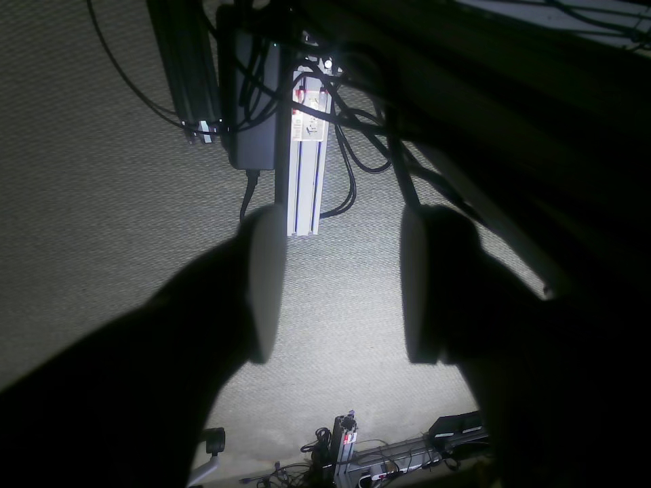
Compute the depth of the aluminium rail near x=306, y=149 in camera coordinates.
60 centimeters or so.
Compute the depth of the surface at x=11, y=79 in camera coordinates.
54 centimeters or so.
Compute the depth of the surface at x=204, y=213 in camera coordinates.
72 centimeters or so.
Compute the depth of the surface at x=23, y=184 in camera coordinates.
63 centimeters or so.
Compute the depth of the surface at x=23, y=29 in camera coordinates.
51 centimeters or so.
Compute the depth of the surface at x=348, y=335 in camera coordinates.
103 centimeters or so.
From where this photo was taken, how far away is the surface at x=397, y=188?
76 centimeters.
How far is the surface at x=211, y=182 from me, looking through this camera?
68 centimeters from the camera.
